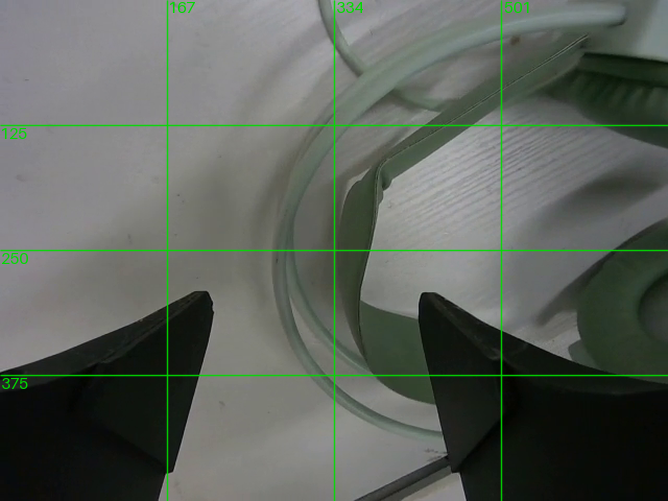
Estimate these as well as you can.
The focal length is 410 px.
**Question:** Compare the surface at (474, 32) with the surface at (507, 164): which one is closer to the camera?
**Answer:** the surface at (474, 32)

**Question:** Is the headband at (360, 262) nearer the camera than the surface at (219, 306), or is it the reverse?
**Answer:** the headband at (360, 262)

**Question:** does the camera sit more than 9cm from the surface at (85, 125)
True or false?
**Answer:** true

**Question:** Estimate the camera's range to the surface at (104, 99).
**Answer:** 15cm

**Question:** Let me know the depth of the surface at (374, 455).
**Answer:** 25cm

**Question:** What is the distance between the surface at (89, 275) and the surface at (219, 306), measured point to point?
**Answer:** 6cm

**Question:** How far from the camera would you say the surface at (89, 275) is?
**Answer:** 18cm

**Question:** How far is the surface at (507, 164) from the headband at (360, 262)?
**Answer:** 9cm

